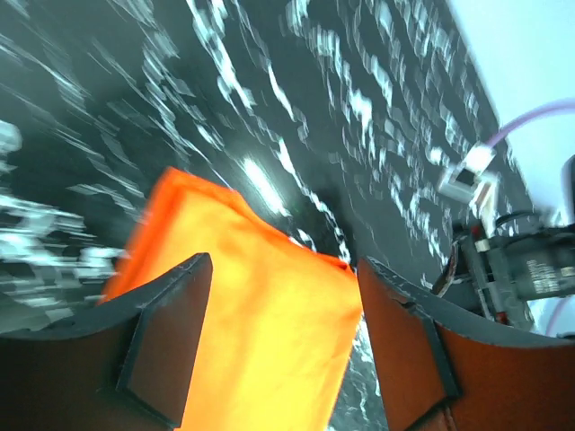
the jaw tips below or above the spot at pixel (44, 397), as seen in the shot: above
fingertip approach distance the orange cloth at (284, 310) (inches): 2.3
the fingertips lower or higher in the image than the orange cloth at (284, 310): higher
